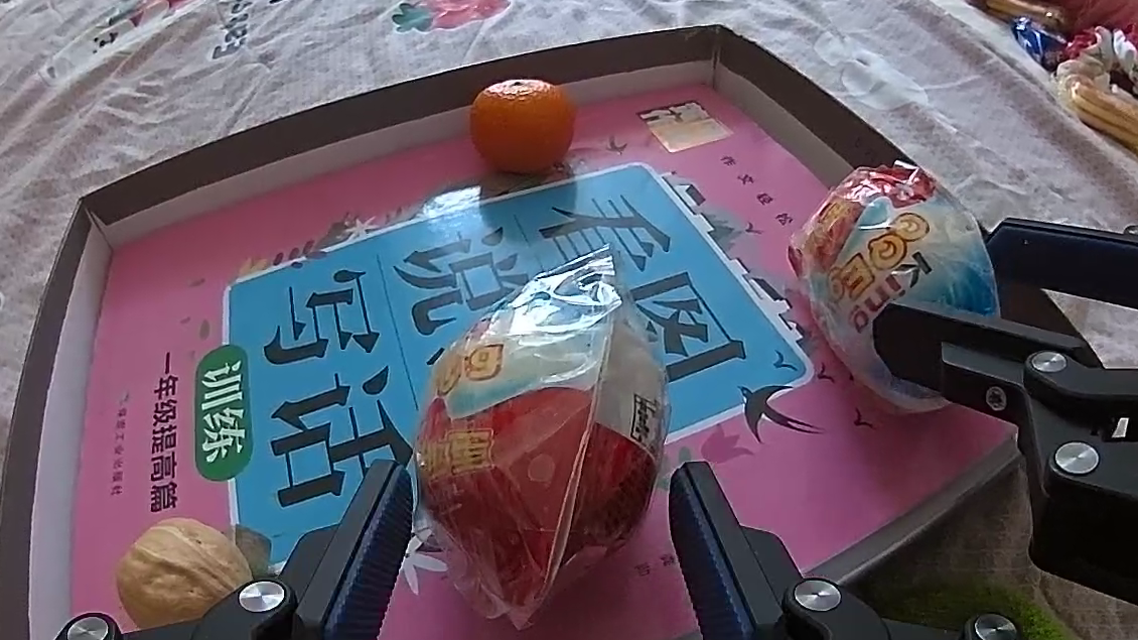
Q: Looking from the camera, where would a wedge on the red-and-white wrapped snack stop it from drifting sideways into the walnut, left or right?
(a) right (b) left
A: b
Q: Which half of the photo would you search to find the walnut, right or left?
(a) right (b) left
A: b
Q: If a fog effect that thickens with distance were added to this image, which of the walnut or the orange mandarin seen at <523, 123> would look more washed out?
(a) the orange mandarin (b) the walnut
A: a
